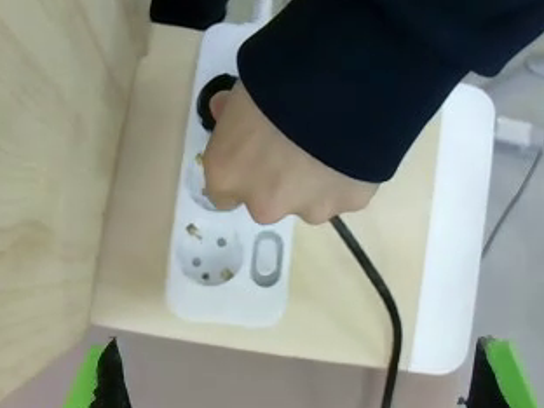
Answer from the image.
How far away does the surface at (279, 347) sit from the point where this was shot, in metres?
0.396 metres.
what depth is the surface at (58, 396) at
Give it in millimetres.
424 millimetres.
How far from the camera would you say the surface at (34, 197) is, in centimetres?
21.9 centimetres.
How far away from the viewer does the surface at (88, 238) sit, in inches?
13.6 inches.
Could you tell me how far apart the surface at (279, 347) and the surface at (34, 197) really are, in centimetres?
21.9 centimetres.
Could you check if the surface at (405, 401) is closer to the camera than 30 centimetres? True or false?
False.
